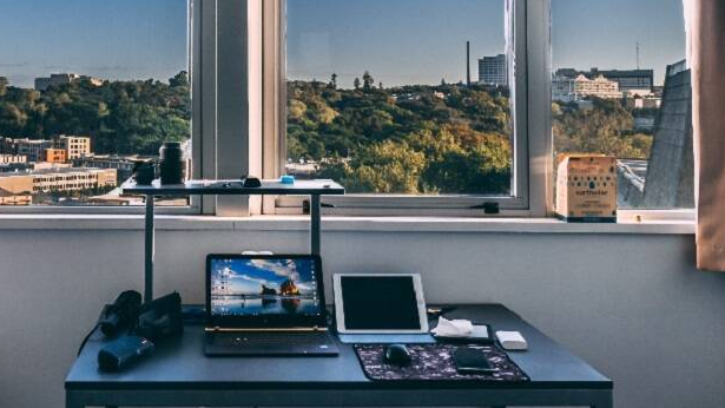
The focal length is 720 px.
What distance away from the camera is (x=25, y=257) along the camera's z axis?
2.25m

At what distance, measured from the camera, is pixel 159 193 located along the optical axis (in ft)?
6.90

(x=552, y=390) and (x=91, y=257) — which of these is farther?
(x=91, y=257)

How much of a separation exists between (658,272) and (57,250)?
1950 millimetres

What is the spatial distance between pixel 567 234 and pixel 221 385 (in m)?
1.33

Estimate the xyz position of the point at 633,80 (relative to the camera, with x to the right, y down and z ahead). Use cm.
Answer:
(91, -44, 263)

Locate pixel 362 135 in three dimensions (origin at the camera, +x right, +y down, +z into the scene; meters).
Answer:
(-0.01, -0.25, 2.54)

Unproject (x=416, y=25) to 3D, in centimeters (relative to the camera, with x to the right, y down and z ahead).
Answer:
(18, -63, 253)

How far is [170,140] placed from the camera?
2360 mm

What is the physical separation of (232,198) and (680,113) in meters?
1.55

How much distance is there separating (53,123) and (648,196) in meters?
2.08

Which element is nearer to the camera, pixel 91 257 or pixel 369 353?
pixel 369 353

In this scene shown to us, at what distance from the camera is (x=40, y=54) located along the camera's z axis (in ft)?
7.71

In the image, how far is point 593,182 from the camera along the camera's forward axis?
8.31 feet

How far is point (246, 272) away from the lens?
2.14 metres

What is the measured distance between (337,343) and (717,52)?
4.89ft

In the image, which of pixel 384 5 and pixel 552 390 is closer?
pixel 552 390

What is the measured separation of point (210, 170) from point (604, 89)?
1387 mm

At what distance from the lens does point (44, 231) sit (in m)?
2.25

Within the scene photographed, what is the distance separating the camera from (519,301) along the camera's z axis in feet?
8.22

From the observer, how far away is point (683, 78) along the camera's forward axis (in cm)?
263
